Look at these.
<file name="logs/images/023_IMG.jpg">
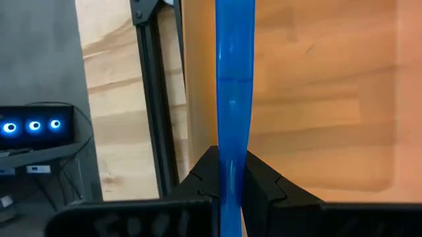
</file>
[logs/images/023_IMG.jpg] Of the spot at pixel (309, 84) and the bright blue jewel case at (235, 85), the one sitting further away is the spot at pixel (309, 84).
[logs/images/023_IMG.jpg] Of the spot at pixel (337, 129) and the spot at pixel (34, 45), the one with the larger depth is the spot at pixel (34, 45).
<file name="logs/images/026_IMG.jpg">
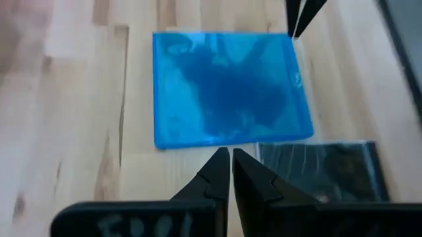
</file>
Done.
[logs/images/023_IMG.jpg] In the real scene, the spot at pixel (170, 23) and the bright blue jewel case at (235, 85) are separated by 22 cm, point to point.
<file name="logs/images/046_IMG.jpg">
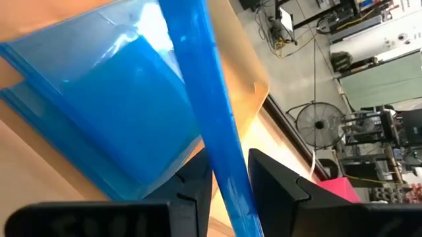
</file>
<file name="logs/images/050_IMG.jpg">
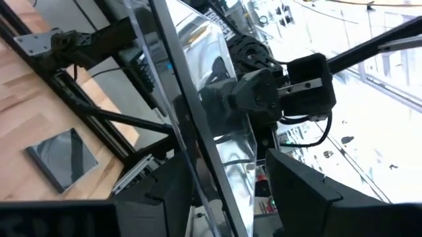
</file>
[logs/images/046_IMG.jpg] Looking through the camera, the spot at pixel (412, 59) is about 395 cm away.
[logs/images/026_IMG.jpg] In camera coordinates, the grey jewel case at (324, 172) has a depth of 23 cm.
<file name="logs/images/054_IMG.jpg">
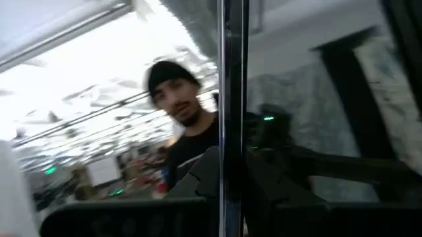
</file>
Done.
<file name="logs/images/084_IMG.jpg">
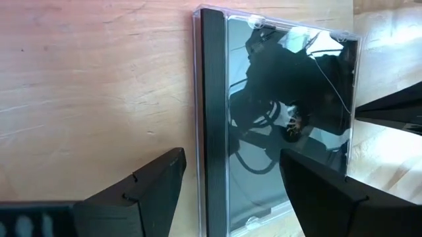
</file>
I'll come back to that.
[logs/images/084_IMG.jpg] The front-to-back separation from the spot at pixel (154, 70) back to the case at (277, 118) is 4 cm.
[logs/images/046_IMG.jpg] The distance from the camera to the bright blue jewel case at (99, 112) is 15 cm.
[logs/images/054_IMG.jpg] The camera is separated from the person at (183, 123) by 83 cm.
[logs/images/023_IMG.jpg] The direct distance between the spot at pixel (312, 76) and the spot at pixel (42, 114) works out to 157 cm.
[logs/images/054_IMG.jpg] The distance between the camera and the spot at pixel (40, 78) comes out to 302 cm.
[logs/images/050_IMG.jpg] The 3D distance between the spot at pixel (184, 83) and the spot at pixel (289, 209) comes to 7 cm.
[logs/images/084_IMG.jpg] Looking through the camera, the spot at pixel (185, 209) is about 12 cm away.
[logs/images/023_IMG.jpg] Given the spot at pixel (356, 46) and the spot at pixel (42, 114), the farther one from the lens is the spot at pixel (42, 114).
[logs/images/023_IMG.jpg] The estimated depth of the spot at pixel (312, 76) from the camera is 21 cm.
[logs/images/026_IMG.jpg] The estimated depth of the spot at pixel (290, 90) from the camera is 25 cm.
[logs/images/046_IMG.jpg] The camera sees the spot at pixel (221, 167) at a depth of 8 cm.
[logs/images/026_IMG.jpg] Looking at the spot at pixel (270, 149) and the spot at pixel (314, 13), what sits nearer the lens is the spot at pixel (314, 13).
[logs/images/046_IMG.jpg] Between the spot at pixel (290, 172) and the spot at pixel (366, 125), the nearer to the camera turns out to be the spot at pixel (290, 172).
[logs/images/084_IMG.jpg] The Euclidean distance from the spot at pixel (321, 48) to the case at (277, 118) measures 6 cm.
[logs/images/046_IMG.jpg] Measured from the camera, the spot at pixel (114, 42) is 17 cm away.
